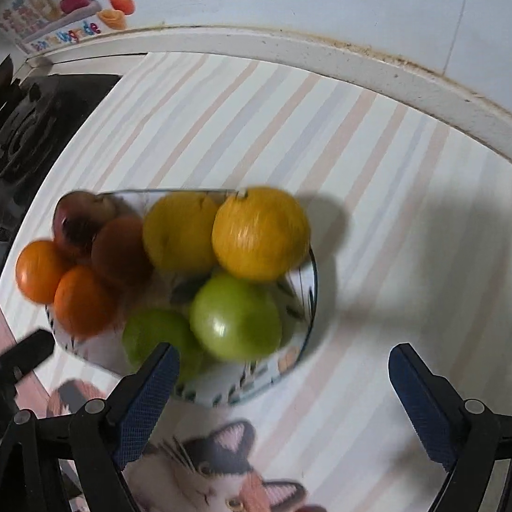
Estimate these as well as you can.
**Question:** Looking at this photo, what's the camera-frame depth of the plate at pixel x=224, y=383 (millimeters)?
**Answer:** Estimated at 192 millimeters.

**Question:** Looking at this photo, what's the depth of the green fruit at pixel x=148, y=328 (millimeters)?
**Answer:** Estimated at 168 millimeters.

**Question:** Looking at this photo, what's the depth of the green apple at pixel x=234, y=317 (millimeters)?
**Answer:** Estimated at 162 millimeters.

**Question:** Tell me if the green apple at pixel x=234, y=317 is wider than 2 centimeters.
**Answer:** Yep.

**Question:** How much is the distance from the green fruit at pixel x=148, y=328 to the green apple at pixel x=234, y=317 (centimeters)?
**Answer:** That's roughly 5.9 centimeters.

